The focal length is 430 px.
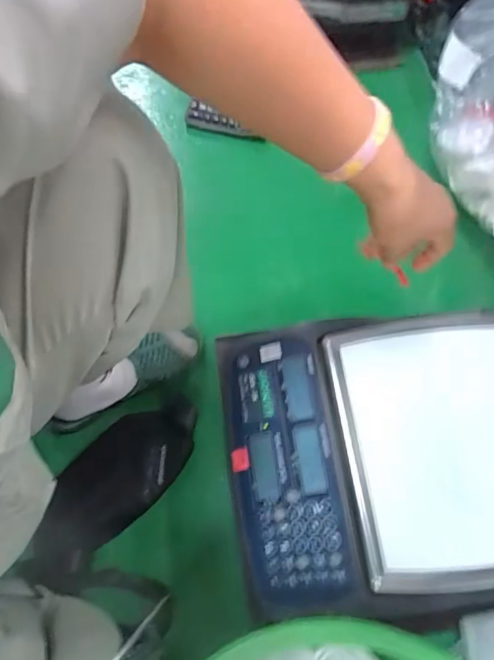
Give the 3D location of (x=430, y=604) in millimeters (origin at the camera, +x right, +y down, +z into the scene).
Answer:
(193, 288, 424)

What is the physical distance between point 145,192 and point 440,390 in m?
0.402

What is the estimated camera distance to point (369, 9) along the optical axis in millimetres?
849

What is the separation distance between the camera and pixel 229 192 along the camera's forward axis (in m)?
0.865

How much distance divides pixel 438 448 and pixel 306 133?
14.47 inches

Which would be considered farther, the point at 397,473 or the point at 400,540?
the point at 397,473

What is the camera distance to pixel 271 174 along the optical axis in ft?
2.778

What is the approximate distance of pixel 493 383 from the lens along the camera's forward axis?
513mm

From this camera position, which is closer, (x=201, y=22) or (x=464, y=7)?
(x=201, y=22)

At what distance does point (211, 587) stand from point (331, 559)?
0.182 metres

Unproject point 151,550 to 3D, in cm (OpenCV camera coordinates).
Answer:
(-13.9, 32.5, 58.5)

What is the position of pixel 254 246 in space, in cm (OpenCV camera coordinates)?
(1.3, -15.4, 88.5)

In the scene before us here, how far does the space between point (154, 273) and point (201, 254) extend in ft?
1.949

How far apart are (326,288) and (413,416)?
42.0 centimetres

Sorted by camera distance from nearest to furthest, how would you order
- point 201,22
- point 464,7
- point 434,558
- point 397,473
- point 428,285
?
1. point 201,22
2. point 434,558
3. point 397,473
4. point 464,7
5. point 428,285

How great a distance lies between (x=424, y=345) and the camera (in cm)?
53.1

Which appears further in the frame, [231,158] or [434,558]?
[231,158]

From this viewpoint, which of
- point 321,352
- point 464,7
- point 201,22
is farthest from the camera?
point 464,7

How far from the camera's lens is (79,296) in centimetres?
30.5

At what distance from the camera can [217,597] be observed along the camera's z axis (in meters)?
0.504

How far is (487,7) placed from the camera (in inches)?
24.63

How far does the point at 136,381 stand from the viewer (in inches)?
22.18

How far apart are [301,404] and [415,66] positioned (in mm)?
730
